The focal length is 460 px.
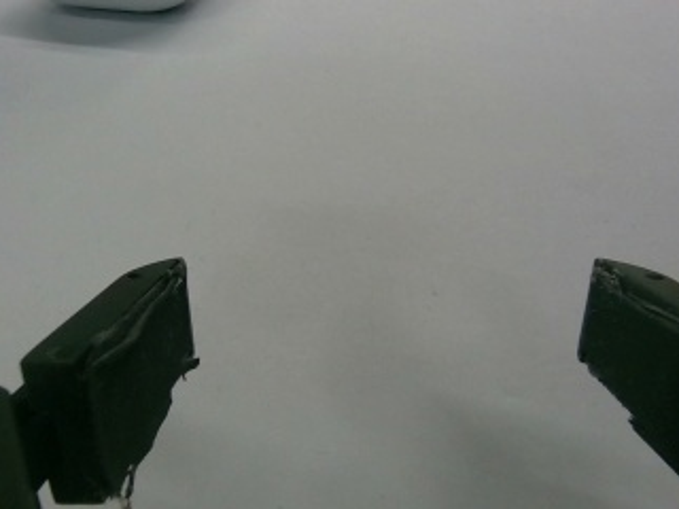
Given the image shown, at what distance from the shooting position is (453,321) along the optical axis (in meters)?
0.151

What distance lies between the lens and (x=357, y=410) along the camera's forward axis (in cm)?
13.5

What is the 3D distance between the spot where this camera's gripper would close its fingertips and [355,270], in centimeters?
5.3

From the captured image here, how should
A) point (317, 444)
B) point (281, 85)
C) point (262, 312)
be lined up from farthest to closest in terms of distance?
point (281, 85) > point (262, 312) > point (317, 444)

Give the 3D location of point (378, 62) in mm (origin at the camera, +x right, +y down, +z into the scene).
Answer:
(21, -101, 241)

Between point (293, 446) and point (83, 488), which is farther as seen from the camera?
point (293, 446)

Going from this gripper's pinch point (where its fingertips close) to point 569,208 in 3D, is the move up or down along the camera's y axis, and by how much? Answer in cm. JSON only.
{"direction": "up", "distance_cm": 2.4}

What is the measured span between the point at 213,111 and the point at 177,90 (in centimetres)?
2.9

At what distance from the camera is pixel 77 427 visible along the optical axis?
0.206 feet

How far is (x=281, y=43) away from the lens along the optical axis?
25.8 centimetres

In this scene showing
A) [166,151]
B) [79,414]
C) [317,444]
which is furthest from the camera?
[166,151]

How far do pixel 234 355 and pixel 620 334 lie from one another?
109 millimetres

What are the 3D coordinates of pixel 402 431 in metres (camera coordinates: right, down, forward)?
(0.018, 0.051, 0.131)

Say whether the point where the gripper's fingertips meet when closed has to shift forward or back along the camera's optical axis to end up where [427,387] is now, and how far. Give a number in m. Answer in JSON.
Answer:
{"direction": "forward", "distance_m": 0.026}

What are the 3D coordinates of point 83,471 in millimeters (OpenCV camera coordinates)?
(-36, 31, 65)

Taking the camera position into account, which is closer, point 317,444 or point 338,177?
point 317,444

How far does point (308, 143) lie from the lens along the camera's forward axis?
8.12 inches

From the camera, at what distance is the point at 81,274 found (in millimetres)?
171

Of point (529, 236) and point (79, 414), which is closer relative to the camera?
point (79, 414)

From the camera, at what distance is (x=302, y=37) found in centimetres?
26.1

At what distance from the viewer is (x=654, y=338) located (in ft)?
0.238

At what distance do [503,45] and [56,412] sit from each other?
259 millimetres

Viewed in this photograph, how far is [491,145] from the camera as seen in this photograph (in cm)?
19.9

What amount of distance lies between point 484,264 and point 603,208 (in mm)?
56

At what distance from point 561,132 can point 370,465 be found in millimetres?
162

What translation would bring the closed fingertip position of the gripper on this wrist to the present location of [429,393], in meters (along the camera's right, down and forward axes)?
(0.017, 0.035, 0.025)
